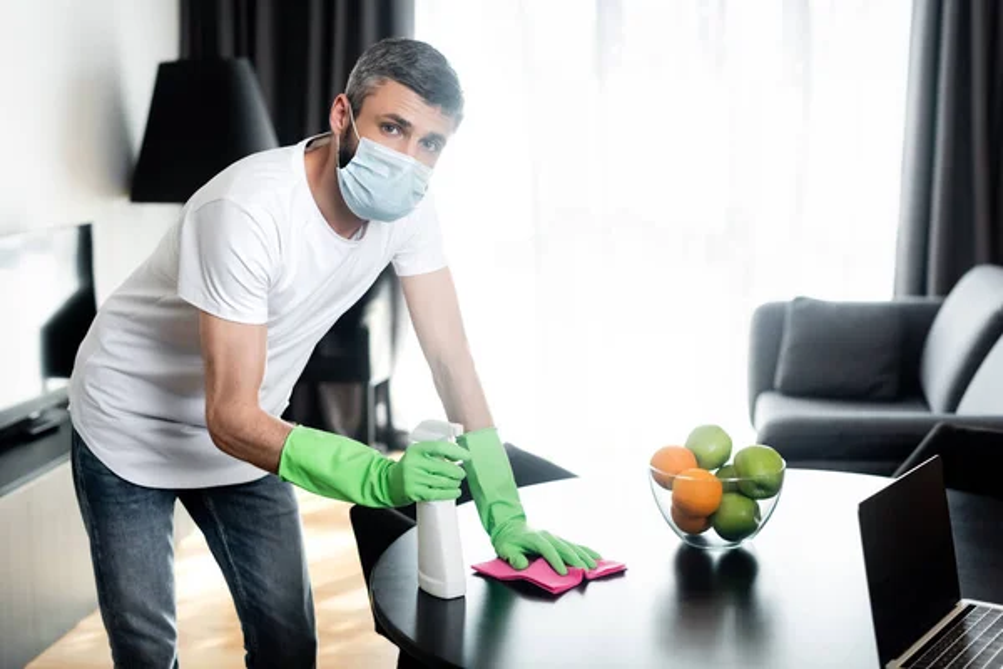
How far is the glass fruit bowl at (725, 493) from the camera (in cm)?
187.5
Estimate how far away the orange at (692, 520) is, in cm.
190.6
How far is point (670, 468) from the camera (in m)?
1.930
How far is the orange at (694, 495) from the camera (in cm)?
187.1
